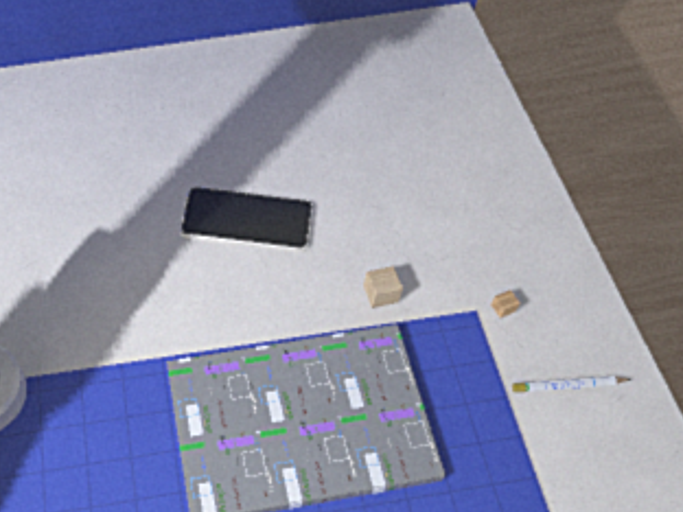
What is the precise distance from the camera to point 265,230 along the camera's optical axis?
3.065 ft

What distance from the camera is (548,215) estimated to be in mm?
1001

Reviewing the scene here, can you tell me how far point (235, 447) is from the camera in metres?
0.78

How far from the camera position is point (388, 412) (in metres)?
0.82

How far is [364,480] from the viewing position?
0.77 meters

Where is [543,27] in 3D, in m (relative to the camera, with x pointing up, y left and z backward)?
(0.560, -0.491, -2.101)

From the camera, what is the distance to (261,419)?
2.612 ft

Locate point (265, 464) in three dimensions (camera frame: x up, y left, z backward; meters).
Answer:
(-0.203, 0.073, -0.770)

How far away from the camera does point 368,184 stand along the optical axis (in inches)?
39.29

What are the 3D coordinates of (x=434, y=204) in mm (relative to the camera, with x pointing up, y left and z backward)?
(60, -109, -992)

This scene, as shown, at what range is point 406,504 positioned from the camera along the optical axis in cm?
78.2

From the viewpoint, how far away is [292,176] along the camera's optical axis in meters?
0.99
